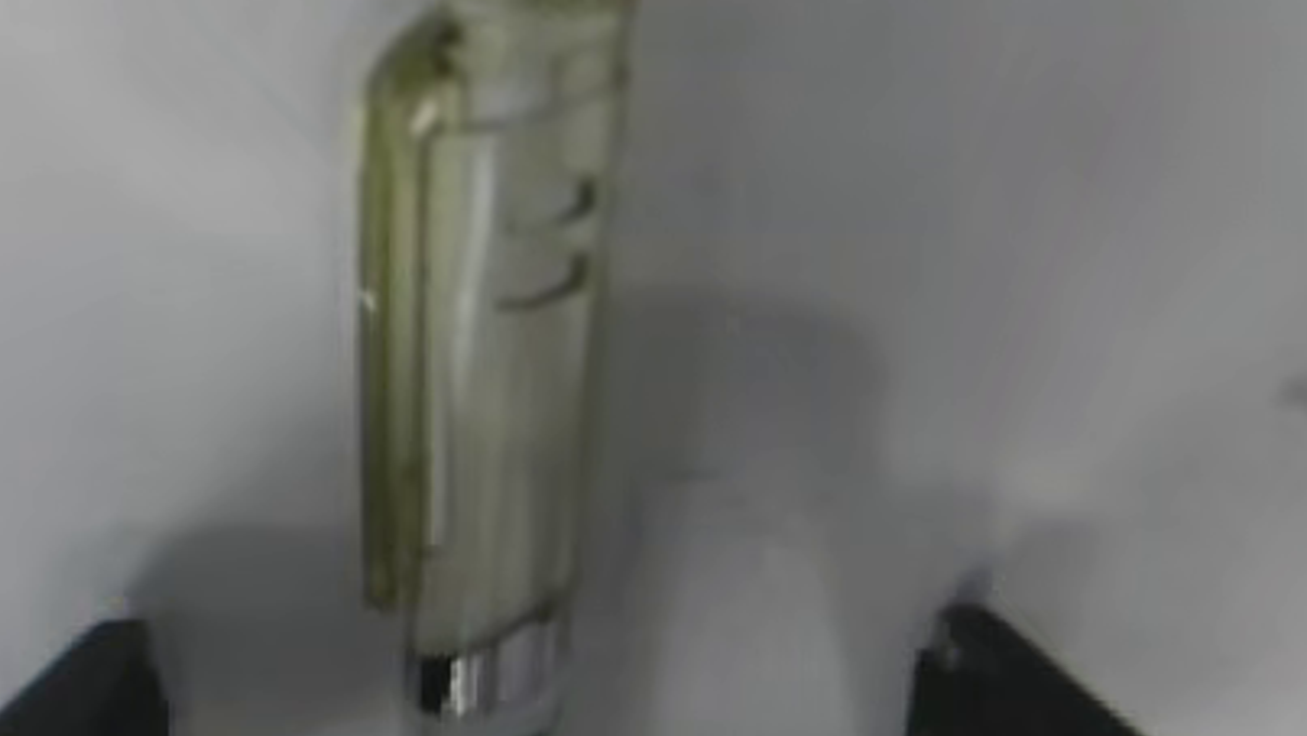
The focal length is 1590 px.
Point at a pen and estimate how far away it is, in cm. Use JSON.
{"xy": [497, 95], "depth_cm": 8.9}
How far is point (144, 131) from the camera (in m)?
0.100
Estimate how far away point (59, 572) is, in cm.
11.8
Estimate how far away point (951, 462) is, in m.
0.111
